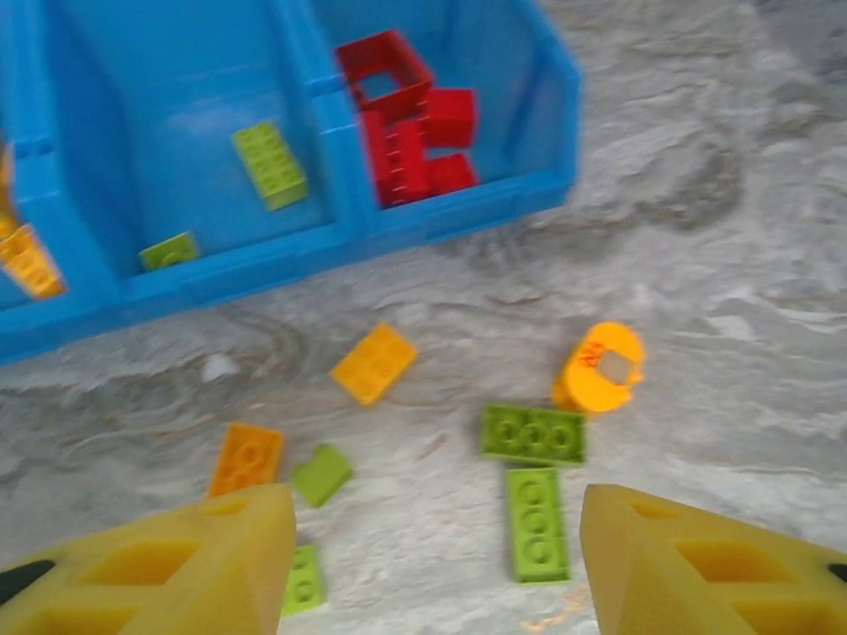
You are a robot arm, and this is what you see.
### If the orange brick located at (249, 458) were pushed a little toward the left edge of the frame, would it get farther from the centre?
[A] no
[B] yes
[B]

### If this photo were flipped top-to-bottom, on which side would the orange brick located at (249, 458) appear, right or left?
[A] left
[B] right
[A]

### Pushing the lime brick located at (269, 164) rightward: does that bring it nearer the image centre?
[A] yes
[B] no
[A]

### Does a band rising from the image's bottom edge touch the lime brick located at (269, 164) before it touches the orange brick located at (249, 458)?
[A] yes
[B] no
[B]

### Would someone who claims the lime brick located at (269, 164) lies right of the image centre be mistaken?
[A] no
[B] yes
[B]

